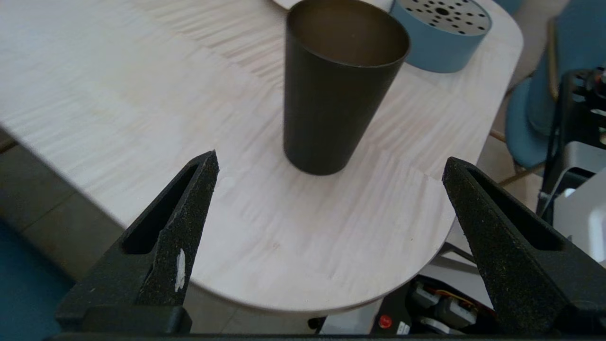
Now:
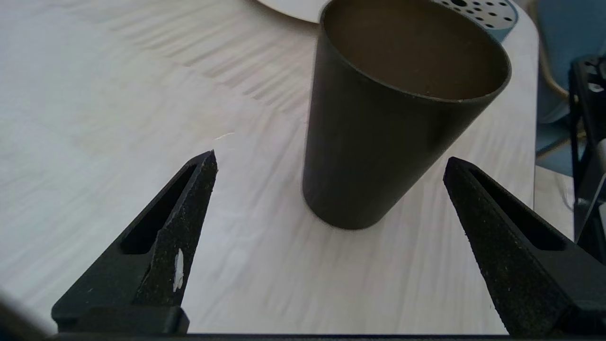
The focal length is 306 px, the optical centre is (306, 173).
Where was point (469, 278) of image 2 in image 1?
[400, 218]
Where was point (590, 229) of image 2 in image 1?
[544, 216]
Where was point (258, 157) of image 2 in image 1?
[254, 118]
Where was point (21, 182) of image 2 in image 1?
[84, 117]
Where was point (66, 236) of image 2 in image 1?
[112, 154]
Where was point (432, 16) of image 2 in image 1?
[371, 15]
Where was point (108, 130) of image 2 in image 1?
[146, 89]
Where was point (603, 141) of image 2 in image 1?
[570, 143]
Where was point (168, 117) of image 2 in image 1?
[191, 84]
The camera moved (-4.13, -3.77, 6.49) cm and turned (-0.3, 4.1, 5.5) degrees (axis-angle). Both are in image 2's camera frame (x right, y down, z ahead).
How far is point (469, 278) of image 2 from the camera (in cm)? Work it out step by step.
In image 1: (400, 218)
Lens distortion: small
Corrected for the turn = (400, 218) rotated by (0.3, -4.1, -5.5) degrees = (380, 208)
Parallax in x = 380 − 469 = -89 px
Pixels from centre = 380 − 306 = 74 px
Depth = (focal length × move right − pixels from centre × move ahead) ÷ parallax = (306 × (-4.13) − 74 × 6.49) ÷ (-89) = (-1263.78 − 480.26) ÷ (-89) = -1744.04 ÷ (-89) = 19.6 cm
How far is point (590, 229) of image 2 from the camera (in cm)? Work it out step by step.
In image 1: (544, 216)
Lens distortion: small
Corrected for the turn = (544, 216) rotated by (0.3, -4.1, -5.5) degrees = (513, 191)
Parallax in x = 513 − 590 = -77 px
Pixels from centre = 513 − 306 = 207 px
Depth = (focal length × move right − pixels from centre × move ahead) ÷ parallax = (306 × (-4.13) − 207 × 6.49) ÷ (-77) = (-1263.78 − 1343.43) ÷ (-77) = -2607.21 ÷ (-77) = 33.9 cm
